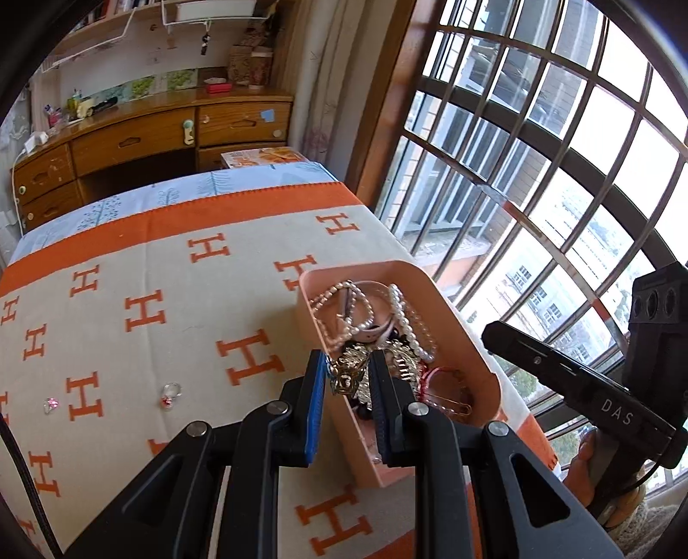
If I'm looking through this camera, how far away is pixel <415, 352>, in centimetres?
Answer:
Roughly 22.2 cm.
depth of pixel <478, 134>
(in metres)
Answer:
Depth: 0.509 m.
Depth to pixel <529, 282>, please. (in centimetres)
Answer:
Pixel <529, 282> sits about 49.4 cm away.
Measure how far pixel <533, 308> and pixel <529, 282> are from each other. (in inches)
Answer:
Roughly 2.4 in.
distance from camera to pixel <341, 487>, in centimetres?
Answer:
The depth is 15.6 cm.
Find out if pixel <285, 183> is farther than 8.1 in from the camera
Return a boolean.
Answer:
true
